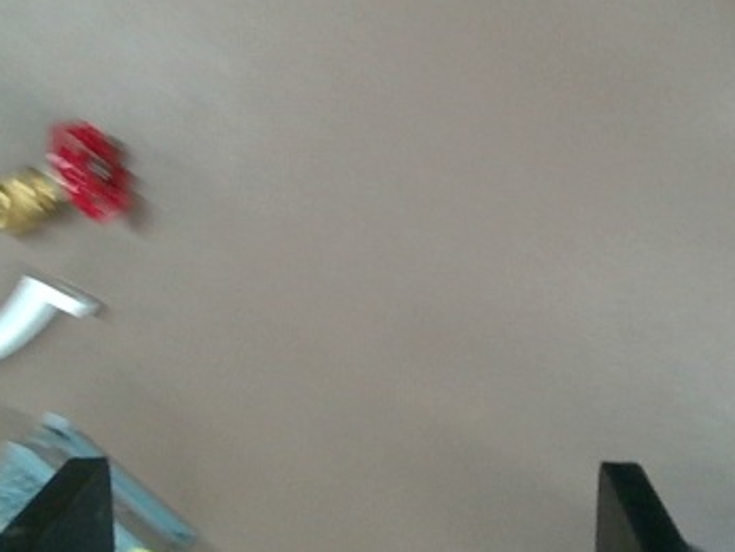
The z-distance from the camera to the red valve seen at (69,179) is 39.6 centimeters.
Relative to the camera, the surface at (583,446) sits at a depth of 44.9 centimeters.
The surface at (583,446) and the red valve seen at (69,179) sit about 29.8 centimeters from each other.
The surface at (674,372) is at a depth of 44.5 centimeters.
Straight-line distance, the surface at (417,251) to the surface at (245,508): 16.4 centimeters.
The depth at the surface at (479,32) is 43.0 centimeters.
The camera is separated from the surface at (209,506) by 45.4 centimeters.
